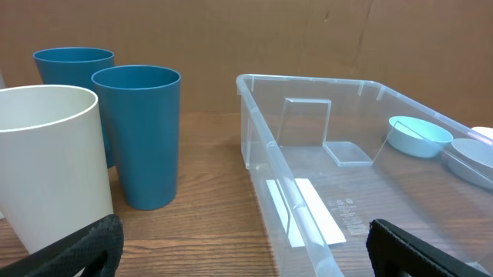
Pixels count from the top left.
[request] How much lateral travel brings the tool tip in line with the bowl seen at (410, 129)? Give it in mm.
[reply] Right: 250 mm
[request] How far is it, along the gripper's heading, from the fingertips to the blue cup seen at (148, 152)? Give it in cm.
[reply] 17.1 cm
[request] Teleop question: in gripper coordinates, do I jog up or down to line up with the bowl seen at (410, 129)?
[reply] Down
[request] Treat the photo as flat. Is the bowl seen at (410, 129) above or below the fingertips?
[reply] Above
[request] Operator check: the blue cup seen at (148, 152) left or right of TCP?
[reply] Left
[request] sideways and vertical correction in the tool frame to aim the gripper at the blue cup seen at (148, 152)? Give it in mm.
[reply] Left: 110 mm, down: 63 mm
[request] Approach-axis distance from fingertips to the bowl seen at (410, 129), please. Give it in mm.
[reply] 281 mm
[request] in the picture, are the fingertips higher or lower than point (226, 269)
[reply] Higher
